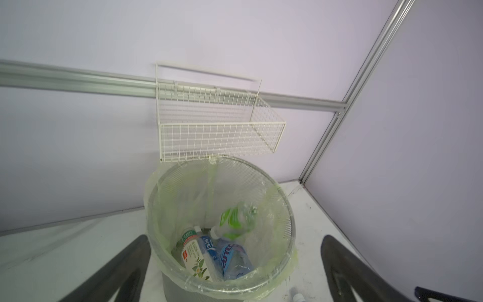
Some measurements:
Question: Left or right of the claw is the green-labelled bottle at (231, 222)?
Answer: left

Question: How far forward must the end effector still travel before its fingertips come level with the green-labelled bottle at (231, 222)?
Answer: about 11.4 inches

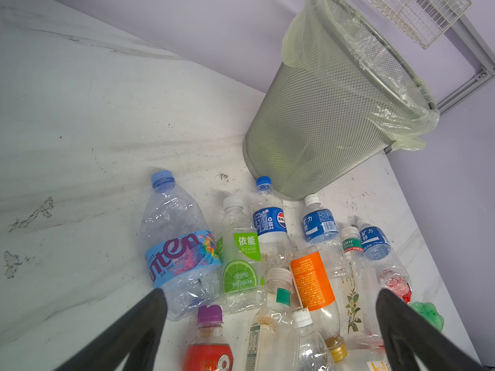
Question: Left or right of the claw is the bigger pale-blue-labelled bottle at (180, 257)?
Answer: left

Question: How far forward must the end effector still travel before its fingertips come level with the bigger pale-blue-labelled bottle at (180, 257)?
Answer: about 5.3 inches

